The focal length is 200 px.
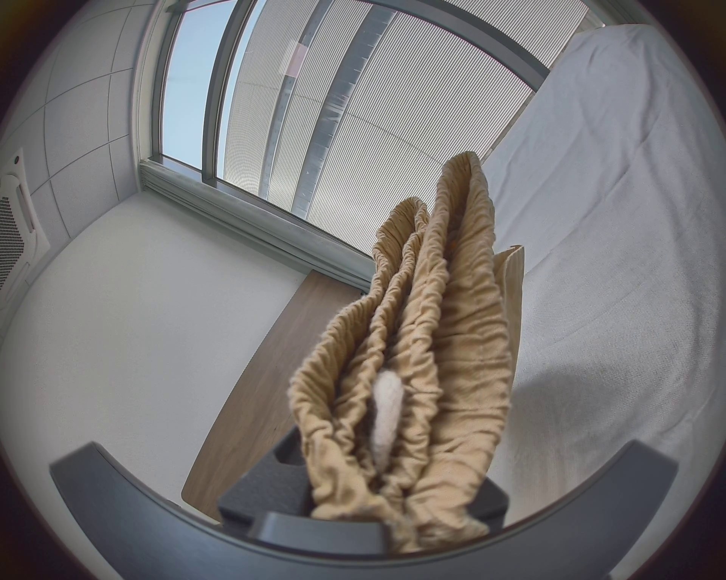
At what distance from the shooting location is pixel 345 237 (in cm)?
128.1

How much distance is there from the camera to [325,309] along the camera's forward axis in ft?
3.998

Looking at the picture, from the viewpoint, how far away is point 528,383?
0.201m

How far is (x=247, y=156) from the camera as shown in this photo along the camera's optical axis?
1066 millimetres

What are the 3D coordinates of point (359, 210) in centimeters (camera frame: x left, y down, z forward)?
(1.5, -48.4, 113.6)

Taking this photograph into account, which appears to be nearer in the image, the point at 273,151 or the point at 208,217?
the point at 273,151

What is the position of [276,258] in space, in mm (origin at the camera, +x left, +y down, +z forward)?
(644, -238, 1389)

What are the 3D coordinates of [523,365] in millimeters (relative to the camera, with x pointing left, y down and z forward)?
(-232, 109, 223)

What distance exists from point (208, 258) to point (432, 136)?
156.1cm

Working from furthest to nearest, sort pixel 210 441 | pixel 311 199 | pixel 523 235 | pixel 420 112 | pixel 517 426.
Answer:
pixel 311 199, pixel 420 112, pixel 210 441, pixel 523 235, pixel 517 426

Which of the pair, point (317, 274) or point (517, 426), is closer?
point (517, 426)

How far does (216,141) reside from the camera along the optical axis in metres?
0.988

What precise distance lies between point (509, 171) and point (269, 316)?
132.7 cm

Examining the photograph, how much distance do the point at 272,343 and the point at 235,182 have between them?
1.241 meters

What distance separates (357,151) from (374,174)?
0.518 ft

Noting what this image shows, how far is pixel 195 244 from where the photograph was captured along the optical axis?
3.810ft

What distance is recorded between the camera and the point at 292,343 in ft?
3.313

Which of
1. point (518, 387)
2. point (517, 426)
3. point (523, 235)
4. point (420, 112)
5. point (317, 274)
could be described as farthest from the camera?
point (317, 274)

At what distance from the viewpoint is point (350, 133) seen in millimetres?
865

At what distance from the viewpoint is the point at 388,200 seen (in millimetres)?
1053

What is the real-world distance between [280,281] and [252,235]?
385 mm

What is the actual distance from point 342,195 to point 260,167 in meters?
0.629
